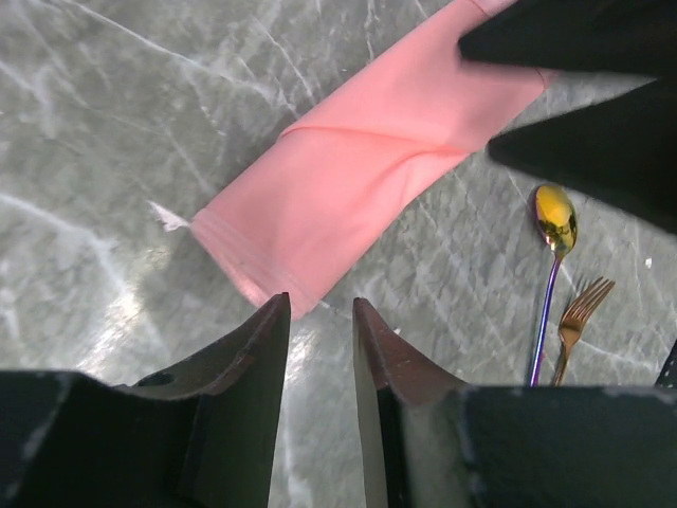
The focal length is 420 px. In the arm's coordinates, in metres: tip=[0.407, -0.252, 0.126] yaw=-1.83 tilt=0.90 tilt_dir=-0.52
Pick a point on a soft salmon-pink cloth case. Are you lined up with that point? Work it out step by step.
Soft salmon-pink cloth case: at (290, 227)
Going straight down, the gripper lands at: (283, 285)
Gap right in the picture: about 0.004 m
Gap up in the picture: about 0.031 m
Picture right, in the arm's axes = (cos(yaw), sin(yaw)) = (cos(-1.83), sin(-1.83)) = (-0.256, -0.967)
Picture up, in the arm's axes = (-sin(yaw), cos(yaw)) = (0.967, -0.256)
Move = gap right * picture right + gap up * picture up = 0.004 * (-0.256, -0.967) + 0.031 * (0.967, -0.256) = (0.029, -0.012) m
Target = tip + move = (0.407, -0.252) + (0.029, -0.012) = (0.436, -0.264) m
Distance to move = sqrt(0.029^2 + (-0.012)^2) = 0.031 m
Lined up (within 0.02 m)? 0.031 >= 0.02, so no
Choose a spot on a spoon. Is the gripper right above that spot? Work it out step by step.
Spoon: at (553, 209)
Going straight down, the gripper lands at: (283, 285)
Gap right in the picture: about 0.206 m
Gap up in the picture: about 0.050 m
Picture right, in the arm's axes = (cos(yaw), sin(yaw)) = (cos(-1.83), sin(-1.83)) = (-0.256, -0.967)
Picture up, in the arm's axes = (-sin(yaw), cos(yaw)) = (0.967, -0.256)
Move = gap right * picture right + gap up * picture up = 0.206 * (-0.256, -0.967) + 0.050 * (0.967, -0.256) = (-0.004, -0.212) m
Target = tip + move = (0.407, -0.252) + (-0.004, -0.212) = (0.403, -0.464) m
Distance to move = sqrt((-0.004)^2 + (-0.212)^2) = 0.212 m
Lined up (within 0.02 m)? 0.212 >= 0.02, so no
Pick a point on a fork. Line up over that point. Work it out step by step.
Fork: at (572, 323)
Going straight down, the gripper lands at: (283, 285)
Gap right in the picture: about 0.240 m
Gap up in the picture: about -0.039 m
Picture right, in the arm's axes = (cos(yaw), sin(yaw)) = (cos(-1.83), sin(-1.83)) = (-0.256, -0.967)
Picture up, in the arm's axes = (-sin(yaw), cos(yaw)) = (0.967, -0.256)
Move = gap right * picture right + gap up * picture up = 0.240 * (-0.256, -0.967) + (-0.039) * (0.967, -0.256) = (-0.099, -0.222) m
Target = tip + move = (0.407, -0.252) + (-0.099, -0.222) = (0.308, -0.474) m
Distance to move = sqrt((-0.099)^2 + (-0.222)^2) = 0.243 m
Lined up to begin with (within 0.02 m)? 0.243 >= 0.02, so no
